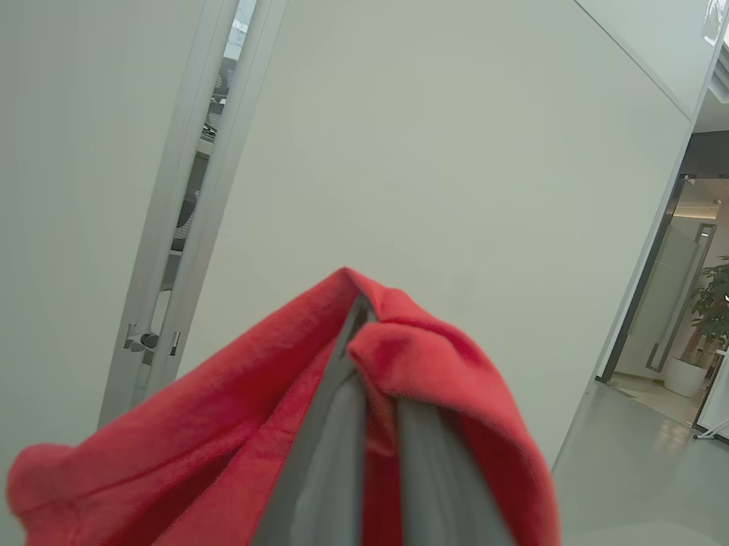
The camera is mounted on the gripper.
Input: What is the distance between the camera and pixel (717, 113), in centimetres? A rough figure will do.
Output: ~308 cm
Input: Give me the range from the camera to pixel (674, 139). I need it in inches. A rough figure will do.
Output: ~34 in
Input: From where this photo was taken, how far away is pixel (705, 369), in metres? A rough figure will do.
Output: ~3.68 m
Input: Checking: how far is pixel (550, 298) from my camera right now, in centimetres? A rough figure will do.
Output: ~81 cm
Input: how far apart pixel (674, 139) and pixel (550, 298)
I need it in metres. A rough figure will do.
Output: ~0.51 m
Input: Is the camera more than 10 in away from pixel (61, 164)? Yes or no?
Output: yes
